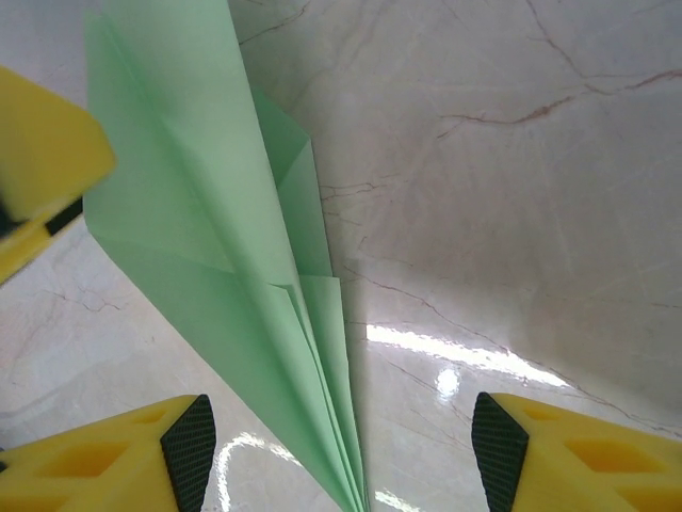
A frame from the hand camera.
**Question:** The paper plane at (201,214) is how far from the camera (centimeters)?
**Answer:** 15.0 cm

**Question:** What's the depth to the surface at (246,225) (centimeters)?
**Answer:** 14.1 cm

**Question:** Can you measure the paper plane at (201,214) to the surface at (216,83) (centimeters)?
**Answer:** 4.5 cm

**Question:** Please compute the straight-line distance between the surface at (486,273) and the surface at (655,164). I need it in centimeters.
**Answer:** 4.3 cm

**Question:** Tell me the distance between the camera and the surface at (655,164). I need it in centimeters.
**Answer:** 8.7 cm

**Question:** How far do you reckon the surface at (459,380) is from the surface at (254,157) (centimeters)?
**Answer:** 9.2 cm

